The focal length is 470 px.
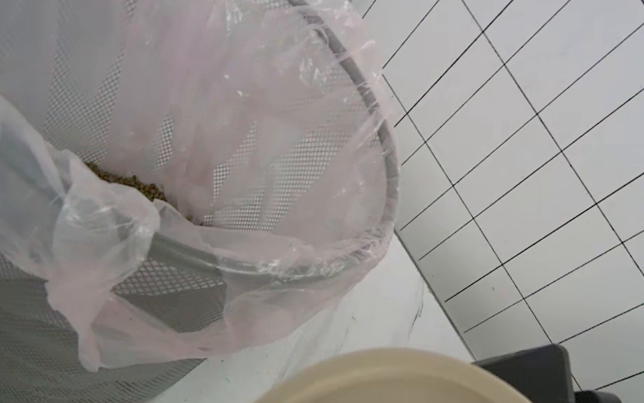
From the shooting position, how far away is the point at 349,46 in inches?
13.11

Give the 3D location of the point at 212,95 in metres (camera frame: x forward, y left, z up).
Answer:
(0.362, 0.076, 0.069)

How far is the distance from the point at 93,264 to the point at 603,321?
25.80 inches

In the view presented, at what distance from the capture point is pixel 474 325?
2.408ft

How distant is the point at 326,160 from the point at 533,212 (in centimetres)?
44.1

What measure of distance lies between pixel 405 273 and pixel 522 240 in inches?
7.11

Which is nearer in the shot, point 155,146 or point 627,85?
point 155,146

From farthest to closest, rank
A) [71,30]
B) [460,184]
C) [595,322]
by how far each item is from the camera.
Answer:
1. [460,184]
2. [595,322]
3. [71,30]

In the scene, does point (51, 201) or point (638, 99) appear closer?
point (51, 201)

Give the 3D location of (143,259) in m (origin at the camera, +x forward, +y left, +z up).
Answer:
(0.168, 0.060, -0.020)

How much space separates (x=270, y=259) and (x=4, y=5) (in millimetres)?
186

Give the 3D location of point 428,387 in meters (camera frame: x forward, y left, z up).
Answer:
(0.089, -0.022, -0.035)

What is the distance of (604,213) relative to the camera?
582 millimetres

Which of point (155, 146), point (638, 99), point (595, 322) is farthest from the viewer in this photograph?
point (595, 322)

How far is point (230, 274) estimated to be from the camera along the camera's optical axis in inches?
7.32

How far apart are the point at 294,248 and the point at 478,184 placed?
0.551m

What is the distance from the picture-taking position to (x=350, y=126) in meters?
0.324

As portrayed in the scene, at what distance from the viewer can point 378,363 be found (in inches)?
3.60

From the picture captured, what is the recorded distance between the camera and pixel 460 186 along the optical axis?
71.3 cm

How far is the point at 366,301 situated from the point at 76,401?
371 mm

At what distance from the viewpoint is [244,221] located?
39.5 centimetres

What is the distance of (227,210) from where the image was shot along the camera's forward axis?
40.6 centimetres

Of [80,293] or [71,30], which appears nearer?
[80,293]
